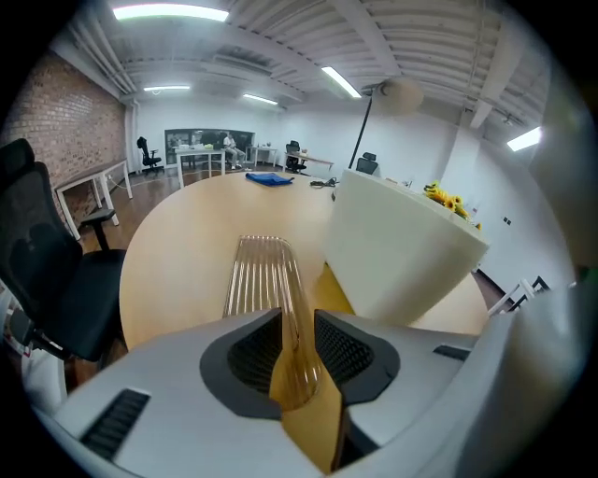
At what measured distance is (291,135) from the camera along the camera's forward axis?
447.9 cm

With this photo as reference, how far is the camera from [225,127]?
390.3cm

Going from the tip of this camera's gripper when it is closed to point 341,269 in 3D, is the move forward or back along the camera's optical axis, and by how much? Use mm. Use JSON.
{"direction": "forward", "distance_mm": 39}

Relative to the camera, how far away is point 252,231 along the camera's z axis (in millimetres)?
242

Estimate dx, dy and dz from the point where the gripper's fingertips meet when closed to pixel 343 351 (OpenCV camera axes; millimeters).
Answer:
(18, 15, -42)

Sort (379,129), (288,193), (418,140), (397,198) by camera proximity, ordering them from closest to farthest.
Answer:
(397,198), (288,193), (418,140), (379,129)

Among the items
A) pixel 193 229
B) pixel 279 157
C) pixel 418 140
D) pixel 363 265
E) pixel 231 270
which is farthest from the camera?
pixel 279 157

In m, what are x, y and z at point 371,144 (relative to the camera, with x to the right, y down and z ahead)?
(1.806, -2.311, 2.968)

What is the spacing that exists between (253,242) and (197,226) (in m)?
0.112

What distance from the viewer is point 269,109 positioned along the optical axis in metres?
4.356

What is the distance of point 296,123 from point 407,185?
411.3cm

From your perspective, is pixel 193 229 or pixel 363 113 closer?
pixel 193 229

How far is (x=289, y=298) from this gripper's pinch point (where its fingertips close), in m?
0.048

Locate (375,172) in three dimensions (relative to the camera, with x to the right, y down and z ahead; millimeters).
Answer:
(1895, -1599, 3128)

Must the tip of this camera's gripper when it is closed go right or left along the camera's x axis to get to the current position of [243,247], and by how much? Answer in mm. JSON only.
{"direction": "left", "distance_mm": 92}

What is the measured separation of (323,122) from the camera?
3.579 metres

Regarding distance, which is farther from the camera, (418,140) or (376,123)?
(376,123)

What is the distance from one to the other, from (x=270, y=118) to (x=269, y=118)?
0.039m

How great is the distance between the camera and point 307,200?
43.9cm

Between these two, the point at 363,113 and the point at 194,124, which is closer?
the point at 363,113

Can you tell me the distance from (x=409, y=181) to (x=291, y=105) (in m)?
4.770

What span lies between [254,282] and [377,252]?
0.135 meters

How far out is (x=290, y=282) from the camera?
169 mm

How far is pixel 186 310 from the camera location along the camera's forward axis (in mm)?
109

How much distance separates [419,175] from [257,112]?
5658 mm

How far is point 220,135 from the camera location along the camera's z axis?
12.995ft

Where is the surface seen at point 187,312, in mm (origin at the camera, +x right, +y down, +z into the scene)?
(-111, 76, 108)
